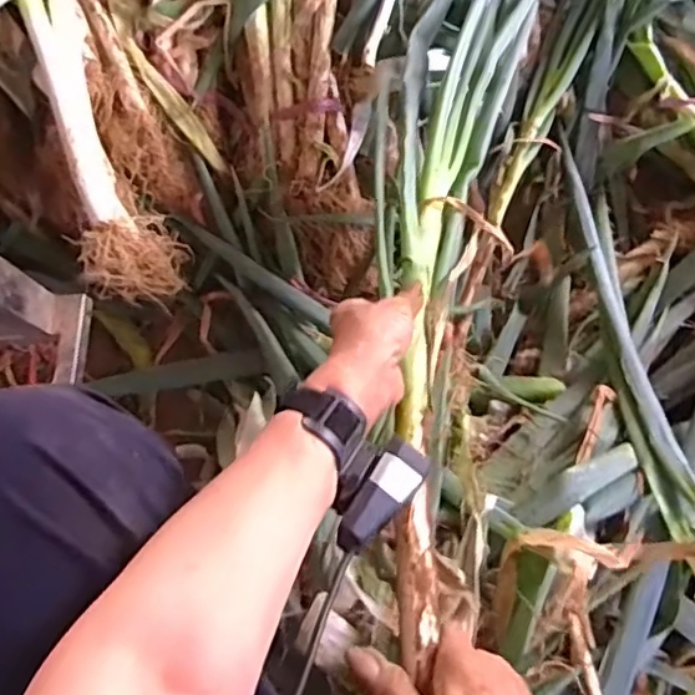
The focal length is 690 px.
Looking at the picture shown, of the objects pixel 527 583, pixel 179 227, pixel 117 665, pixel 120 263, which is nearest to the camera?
pixel 117 665

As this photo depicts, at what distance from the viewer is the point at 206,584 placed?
1.091ft

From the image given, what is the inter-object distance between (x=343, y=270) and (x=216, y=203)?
0.165 meters

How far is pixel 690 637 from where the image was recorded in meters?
0.685

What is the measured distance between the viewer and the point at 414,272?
0.563 metres

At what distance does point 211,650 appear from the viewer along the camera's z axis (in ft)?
1.070

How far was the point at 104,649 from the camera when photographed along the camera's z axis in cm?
30.4

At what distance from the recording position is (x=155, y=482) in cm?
43.4

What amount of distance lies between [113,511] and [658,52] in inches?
30.88

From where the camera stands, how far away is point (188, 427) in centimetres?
84.2

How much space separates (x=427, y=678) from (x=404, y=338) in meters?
0.202

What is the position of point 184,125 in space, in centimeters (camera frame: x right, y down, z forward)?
(-18.5, -25.8, 77.5)

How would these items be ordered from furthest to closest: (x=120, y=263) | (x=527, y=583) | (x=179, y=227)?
(x=179, y=227) → (x=120, y=263) → (x=527, y=583)

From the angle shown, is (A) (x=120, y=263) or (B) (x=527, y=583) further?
(A) (x=120, y=263)

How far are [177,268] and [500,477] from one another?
1.403 feet

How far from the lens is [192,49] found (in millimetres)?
786

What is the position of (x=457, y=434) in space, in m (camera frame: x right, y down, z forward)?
(0.104, 0.075, 0.652)

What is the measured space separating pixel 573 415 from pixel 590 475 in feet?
0.277

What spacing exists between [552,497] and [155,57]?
2.053 feet

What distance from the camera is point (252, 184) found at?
0.806 m

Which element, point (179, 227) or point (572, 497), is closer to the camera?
point (572, 497)

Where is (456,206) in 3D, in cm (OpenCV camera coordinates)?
(10.3, -13.5, 62.9)
